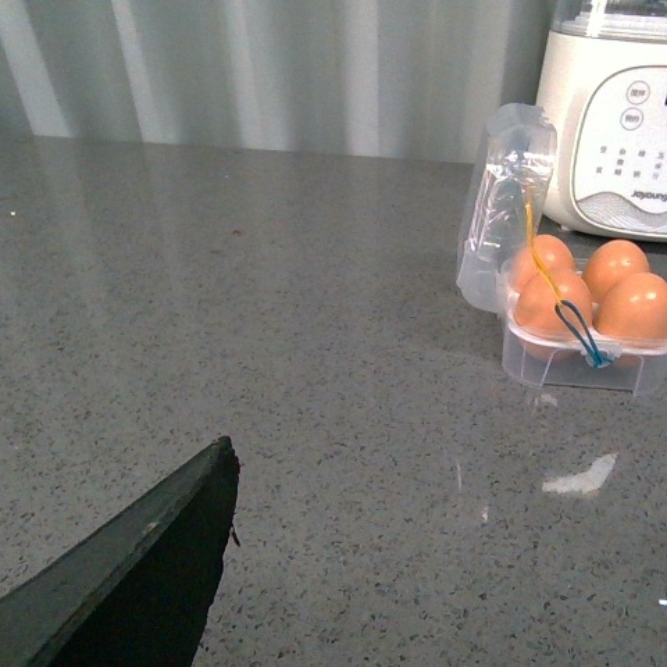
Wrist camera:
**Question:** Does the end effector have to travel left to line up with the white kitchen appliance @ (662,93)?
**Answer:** nope

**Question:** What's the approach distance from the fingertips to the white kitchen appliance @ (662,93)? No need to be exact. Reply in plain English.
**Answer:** Only counting the approach direction, the white kitchen appliance @ (662,93) is forward of the fingertip plane by 16 in.

